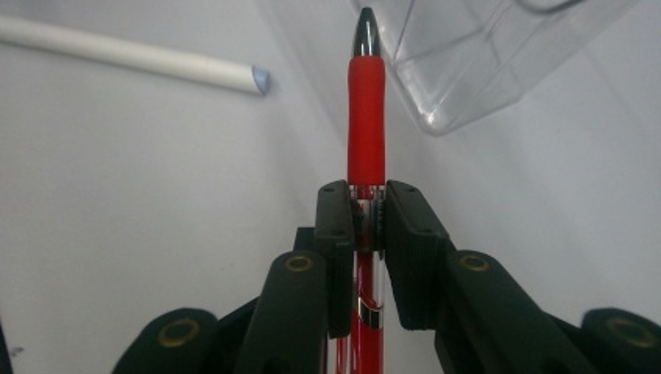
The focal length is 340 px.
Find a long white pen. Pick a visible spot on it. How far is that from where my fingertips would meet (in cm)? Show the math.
Where the fingertips would meet: pixel (357, 206), depth: about 11.2 cm
Long white pen: pixel (190, 66), depth: about 16.2 cm
Forward = object depth - fingertip depth = 16.2 - 11.2 = 5.0 cm
Right of the fingertips: about -7.6 cm
Down from the fingertips: about -6.4 cm
Straight-line distance = sqrt(forward^2 + right^2 + down^2) = sqrt(5.0^2 + (-7.6)^2 + (-6.4)^2) = 11.1 cm
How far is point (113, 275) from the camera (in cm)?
15.0
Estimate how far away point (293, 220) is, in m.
0.159
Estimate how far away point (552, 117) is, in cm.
17.6
